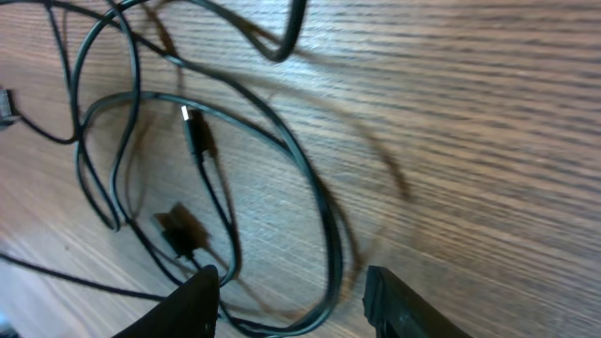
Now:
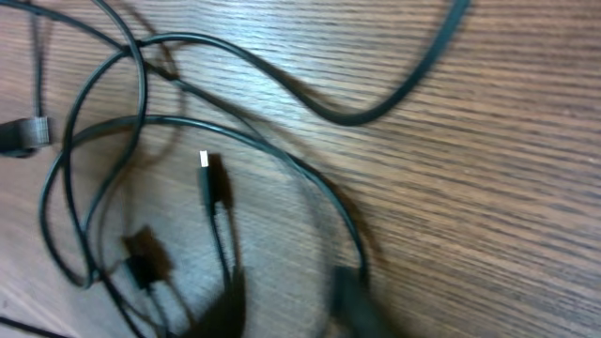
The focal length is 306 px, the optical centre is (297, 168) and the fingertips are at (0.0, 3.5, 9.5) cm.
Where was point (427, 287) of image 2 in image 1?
[381, 210]
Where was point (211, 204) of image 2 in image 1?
[198, 152]
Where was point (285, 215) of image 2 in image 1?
[258, 153]
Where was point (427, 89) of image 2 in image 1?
[367, 18]
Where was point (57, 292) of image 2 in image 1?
[100, 235]
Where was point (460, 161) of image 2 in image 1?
[401, 88]
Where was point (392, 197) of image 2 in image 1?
[345, 128]
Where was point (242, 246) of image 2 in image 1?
[229, 185]
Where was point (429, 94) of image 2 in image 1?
[369, 23]
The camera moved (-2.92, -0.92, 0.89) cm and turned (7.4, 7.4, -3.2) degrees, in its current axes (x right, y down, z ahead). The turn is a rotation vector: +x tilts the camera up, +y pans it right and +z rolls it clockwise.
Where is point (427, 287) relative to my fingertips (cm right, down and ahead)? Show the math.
Match in image 1: (381, 210)
Lens distortion: small
With the camera's turn undone = (381, 210) rotated by (-7.4, -7.4, 3.2) degrees = (338, 253)
Disparity in x = 338 - 427 = -89 px
Pixels from centre = 338 - 297 = 41 px
Depth = (focal length · move right - pixels from centre · move ahead) / disparity = (306 · (-2.92) - 41 · 0.89) / (-89) = (-893.52 - 36.49) / (-89) = -930.01 / (-89) = 10.4 cm
Right of the camera = (x - centre x) · depth / focal length = (427 - 297) · 10.4 / 306 = 4.4 cm
Down from the camera = (y - centre y) · depth / focal length = (287 - 168) · 10.4 / 306 = 4.0 cm
From the fingertips = (right, down, depth) - fingertips = (4.4, 4.0, 10.4) - (0.0, 3.5, 9.5) = (4.4, 0.5, 0.9) cm
Between the fingers? maybe
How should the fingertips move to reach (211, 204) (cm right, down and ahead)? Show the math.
Match in image 1: (198, 152)
Lens distortion: small
With the camera's turn undone = (198, 152) rotated by (-7.4, -7.4, 3.2) degrees = (152, 185)
Disparity in x = 152 - 211 = -59 px
Pixels from centre = 152 - 297 = -145 px
Depth = (focal length · move right - pixels from centre · move ahead) / disparity = (306 · (-2.92) - (-145) · 0.89) / (-59) = (-893.52 - (-129.05)) / (-59) = -764.47 / (-59) = 13.0 cm
Right of the camera = (x - centre x) · depth / focal length = (211 - 297) · 13.0 / 306 = -3.7 cm
Down from the camera = (y - centre y) · depth / focal length = (204 - 168) · 13.0 / 306 = 1.5 cm
From the fingertips = (right, down, depth) - fingertips = (-3.7, 1.5, 13.0) - (0.0, 3.5, 9.5) = (-3.7, -2.0, 3.5) cm
Between the fingers? no
